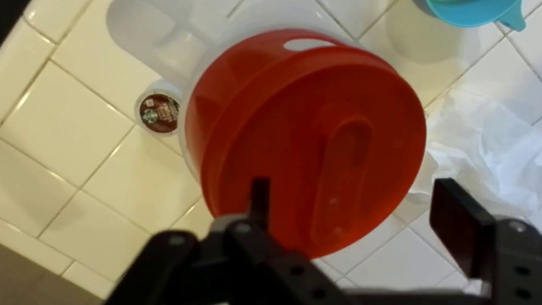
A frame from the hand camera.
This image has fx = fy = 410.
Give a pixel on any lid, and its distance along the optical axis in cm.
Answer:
(284, 135), 18.0 centimeters
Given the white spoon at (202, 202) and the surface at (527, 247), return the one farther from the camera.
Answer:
I can't see the white spoon here.
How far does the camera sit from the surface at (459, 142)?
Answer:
45.1 centimeters
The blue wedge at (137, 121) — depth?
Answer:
I don't see any blue wedge in this image.
